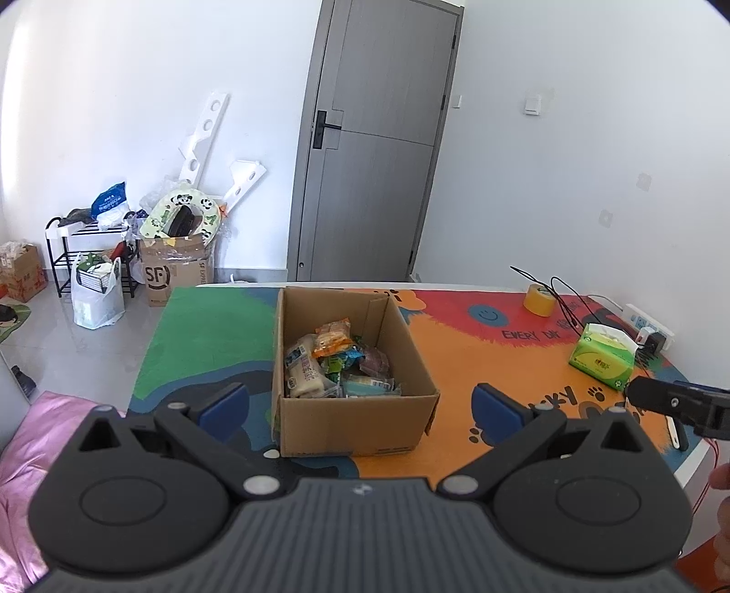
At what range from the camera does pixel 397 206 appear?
2151mm

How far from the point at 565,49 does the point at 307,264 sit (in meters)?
1.933

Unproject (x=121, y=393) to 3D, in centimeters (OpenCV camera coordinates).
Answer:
(-103.6, 38.2, 116.5)

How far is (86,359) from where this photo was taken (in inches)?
49.76

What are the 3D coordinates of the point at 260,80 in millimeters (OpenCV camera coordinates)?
(-566, -1261, 1536)

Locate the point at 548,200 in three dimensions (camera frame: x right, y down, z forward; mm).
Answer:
(745, -420, 1161)

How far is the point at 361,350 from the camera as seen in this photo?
446 millimetres

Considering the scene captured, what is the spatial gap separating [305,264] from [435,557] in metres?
2.213

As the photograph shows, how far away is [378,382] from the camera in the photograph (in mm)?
398

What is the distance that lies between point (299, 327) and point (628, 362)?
59.2 centimetres

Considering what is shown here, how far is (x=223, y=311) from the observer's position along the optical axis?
559 millimetres

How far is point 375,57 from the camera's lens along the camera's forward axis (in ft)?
5.292

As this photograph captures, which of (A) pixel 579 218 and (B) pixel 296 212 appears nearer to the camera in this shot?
(A) pixel 579 218

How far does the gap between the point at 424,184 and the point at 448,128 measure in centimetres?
41.5

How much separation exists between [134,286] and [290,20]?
6.096ft

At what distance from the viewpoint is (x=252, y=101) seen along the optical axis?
159.3 centimetres

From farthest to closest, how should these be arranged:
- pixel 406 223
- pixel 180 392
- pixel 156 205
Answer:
pixel 406 223, pixel 156 205, pixel 180 392

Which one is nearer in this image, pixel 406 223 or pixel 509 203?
pixel 509 203

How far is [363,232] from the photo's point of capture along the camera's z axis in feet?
7.172

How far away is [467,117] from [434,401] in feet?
6.096

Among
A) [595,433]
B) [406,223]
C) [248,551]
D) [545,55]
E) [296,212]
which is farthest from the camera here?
[406,223]

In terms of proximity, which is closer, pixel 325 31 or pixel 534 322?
pixel 534 322

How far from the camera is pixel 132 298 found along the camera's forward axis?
1765mm
